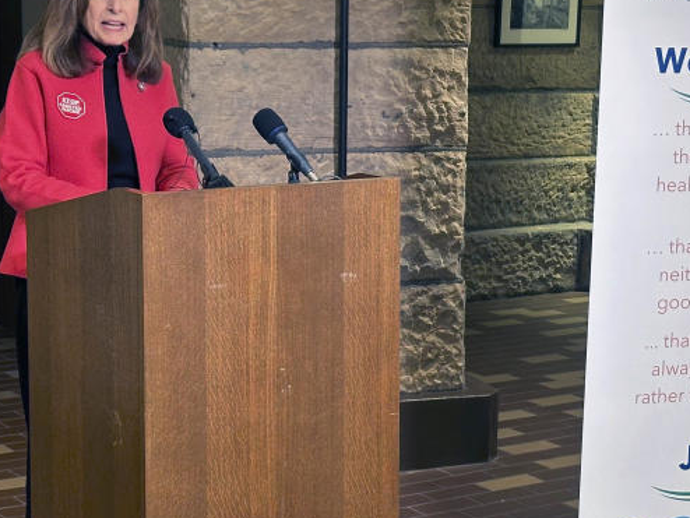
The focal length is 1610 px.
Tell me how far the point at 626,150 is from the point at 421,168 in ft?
5.22

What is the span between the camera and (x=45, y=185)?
138 inches

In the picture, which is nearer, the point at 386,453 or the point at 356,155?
the point at 386,453

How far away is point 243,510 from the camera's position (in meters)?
3.23

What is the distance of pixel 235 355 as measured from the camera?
318 centimetres

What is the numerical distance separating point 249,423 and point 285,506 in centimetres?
20

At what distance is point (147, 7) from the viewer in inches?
142

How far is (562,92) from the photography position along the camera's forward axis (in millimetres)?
8142

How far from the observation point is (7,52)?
23.4ft

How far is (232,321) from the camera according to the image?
3.16 meters

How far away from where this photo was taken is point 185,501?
10.4 feet

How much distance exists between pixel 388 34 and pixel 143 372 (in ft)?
7.00

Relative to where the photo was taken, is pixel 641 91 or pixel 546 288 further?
pixel 546 288

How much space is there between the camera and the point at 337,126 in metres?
4.92

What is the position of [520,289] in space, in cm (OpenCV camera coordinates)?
(89, 16, 816)

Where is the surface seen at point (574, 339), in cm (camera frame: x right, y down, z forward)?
(103, 36, 717)

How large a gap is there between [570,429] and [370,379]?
8.15 ft

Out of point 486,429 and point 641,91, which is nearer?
point 641,91

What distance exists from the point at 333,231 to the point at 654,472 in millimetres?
1017

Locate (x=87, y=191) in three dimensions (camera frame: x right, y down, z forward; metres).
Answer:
(-0.56, -0.15, 3.58)

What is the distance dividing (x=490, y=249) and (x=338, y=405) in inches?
187

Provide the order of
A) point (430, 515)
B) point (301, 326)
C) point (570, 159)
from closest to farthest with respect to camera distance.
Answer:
point (301, 326) < point (430, 515) < point (570, 159)

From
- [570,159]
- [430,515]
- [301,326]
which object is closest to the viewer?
[301,326]
